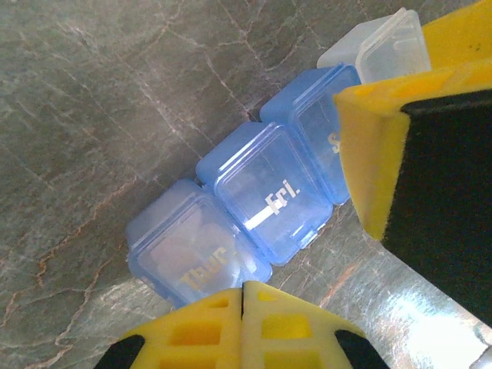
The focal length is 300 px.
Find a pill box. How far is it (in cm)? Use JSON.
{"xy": [258, 172], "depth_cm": 8.4}
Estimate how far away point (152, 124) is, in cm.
9.0
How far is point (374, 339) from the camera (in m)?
0.18
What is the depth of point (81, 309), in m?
0.10
